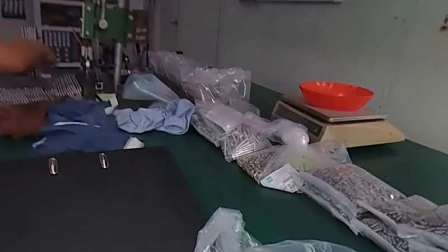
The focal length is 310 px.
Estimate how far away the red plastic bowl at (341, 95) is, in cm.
95.9
